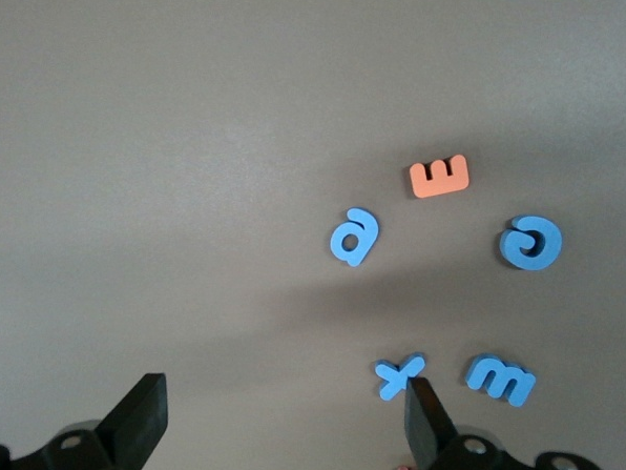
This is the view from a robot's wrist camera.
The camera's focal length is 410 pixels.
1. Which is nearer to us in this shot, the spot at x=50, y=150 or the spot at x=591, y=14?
the spot at x=591, y=14
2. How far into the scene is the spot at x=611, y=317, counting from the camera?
approx. 25 cm
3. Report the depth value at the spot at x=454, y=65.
approx. 24 cm
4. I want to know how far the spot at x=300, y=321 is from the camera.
approx. 27 cm
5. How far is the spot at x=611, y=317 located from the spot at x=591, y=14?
approx. 18 cm
